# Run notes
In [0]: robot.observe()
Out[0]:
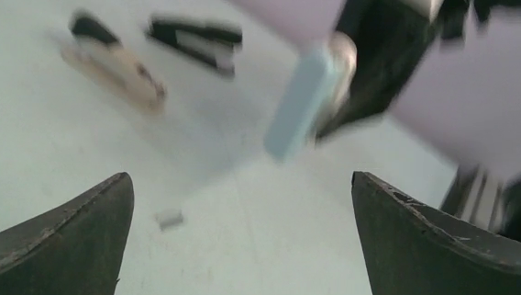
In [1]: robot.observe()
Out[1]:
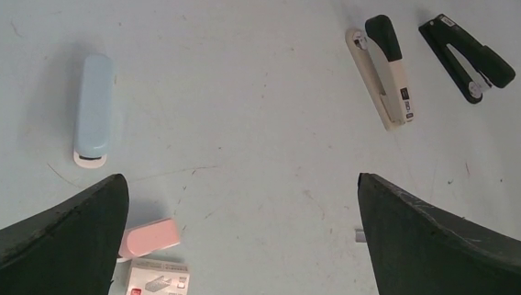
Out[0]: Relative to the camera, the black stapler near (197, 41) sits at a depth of 61 centimeters.
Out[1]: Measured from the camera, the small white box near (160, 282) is 36 centimeters away.
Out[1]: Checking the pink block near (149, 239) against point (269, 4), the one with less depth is the pink block near (149, 239).
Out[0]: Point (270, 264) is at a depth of 39 centimeters.
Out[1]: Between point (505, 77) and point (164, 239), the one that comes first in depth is point (164, 239).
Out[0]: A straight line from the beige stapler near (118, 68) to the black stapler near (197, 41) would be 18 centimeters long.
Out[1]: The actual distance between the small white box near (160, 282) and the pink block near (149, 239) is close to 5 centimeters.
